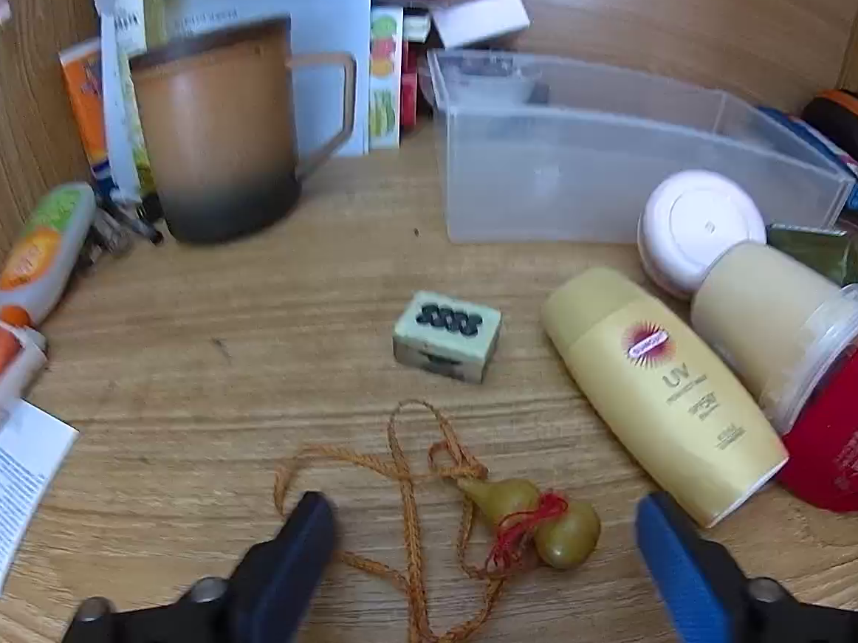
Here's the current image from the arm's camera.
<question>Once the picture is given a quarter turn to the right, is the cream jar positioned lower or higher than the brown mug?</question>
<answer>lower</answer>
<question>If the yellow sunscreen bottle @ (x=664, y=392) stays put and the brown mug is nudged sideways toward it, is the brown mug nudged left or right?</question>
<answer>right</answer>
